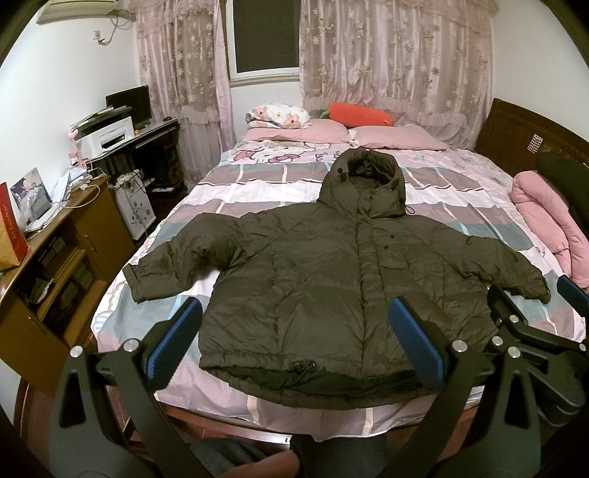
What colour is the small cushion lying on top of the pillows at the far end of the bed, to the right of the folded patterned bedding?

Red

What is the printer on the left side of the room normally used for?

It is used for printing documents onto paper.

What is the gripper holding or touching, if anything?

The grippers are not holding anything.

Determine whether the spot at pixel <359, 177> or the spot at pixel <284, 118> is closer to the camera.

It's the spot at pixel <359, 177>.

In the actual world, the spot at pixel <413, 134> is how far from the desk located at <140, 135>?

approx 188.2 cm

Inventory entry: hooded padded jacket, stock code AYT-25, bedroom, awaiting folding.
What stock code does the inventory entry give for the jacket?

AYT-25

